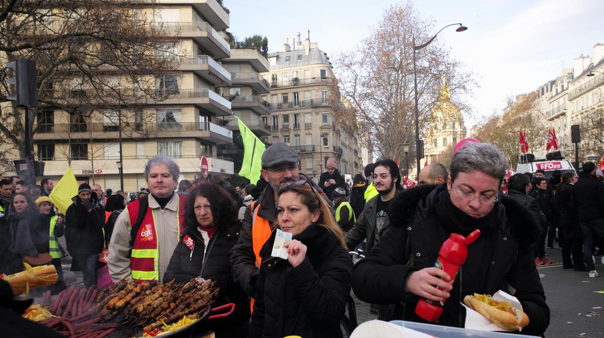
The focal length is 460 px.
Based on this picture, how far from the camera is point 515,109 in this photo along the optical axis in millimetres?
61500

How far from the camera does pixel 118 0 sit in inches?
655

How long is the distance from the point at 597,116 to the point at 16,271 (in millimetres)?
48630

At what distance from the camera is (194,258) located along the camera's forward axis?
3.89 m

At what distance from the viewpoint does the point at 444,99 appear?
36312 millimetres

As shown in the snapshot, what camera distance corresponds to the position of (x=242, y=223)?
3.99 meters

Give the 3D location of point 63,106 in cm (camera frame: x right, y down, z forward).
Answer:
(-805, -211, 1564)

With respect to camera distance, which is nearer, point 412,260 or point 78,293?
point 412,260

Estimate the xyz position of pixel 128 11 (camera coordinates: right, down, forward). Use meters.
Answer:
(-6.05, -5.46, 16.14)

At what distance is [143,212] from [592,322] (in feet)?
19.0

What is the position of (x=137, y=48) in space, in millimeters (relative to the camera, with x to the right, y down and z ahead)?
(-5549, -4062, 15672)

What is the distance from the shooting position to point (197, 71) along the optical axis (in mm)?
44906

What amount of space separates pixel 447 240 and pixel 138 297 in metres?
2.34

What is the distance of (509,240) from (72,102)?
74.4 feet

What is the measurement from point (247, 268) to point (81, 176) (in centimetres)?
4664

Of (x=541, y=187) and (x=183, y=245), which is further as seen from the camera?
(x=541, y=187)

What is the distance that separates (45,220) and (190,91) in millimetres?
38402

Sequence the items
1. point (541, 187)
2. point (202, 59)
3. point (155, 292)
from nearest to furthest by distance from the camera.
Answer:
point (155, 292) < point (541, 187) < point (202, 59)

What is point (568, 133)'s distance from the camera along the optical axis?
74.6 meters

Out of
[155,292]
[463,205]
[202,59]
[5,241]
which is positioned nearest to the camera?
[463,205]

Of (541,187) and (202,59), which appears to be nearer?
(541,187)

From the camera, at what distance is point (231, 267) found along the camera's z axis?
3.83 metres

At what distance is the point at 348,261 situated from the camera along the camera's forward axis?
10.0 feet
